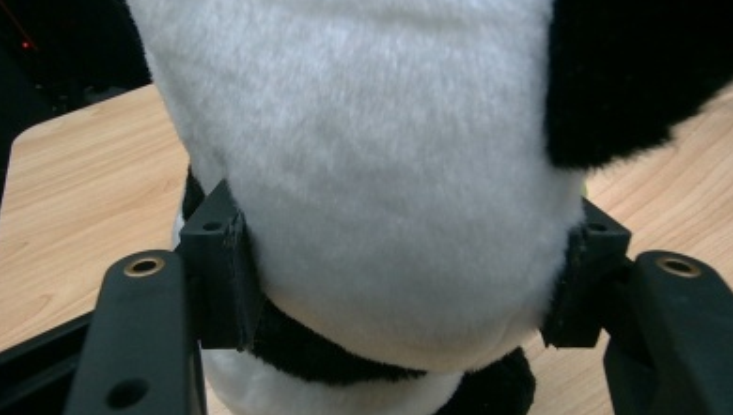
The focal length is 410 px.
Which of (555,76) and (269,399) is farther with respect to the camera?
(269,399)

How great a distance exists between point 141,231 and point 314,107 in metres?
0.259

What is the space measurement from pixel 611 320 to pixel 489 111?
0.164ft

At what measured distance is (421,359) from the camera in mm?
83

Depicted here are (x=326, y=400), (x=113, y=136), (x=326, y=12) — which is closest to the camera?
(x=326, y=12)

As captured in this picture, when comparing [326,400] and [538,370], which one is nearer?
[326,400]

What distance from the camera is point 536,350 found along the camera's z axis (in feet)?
0.622

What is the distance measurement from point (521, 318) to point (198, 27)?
0.080 metres

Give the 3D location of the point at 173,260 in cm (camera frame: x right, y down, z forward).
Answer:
(-3.5, 0.9, 7.3)

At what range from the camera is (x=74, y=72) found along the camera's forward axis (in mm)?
1699

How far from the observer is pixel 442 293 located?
73 mm

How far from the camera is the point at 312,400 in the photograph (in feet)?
0.330

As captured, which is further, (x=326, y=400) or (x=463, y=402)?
(x=463, y=402)

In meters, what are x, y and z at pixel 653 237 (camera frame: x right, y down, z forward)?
(0.157, 0.016, 0.224)

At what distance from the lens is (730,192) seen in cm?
23.9

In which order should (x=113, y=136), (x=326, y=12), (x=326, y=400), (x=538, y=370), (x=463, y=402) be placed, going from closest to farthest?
(x=326, y=12) → (x=326, y=400) → (x=463, y=402) → (x=538, y=370) → (x=113, y=136)

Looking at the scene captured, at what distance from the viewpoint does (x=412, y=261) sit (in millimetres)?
71

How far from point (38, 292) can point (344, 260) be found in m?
0.272

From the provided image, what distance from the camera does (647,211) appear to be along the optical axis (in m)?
0.237

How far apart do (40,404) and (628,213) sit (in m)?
0.270

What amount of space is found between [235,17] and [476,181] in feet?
0.153

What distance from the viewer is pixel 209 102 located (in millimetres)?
72

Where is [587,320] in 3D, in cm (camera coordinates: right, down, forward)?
(4.5, 2.3, 8.4)
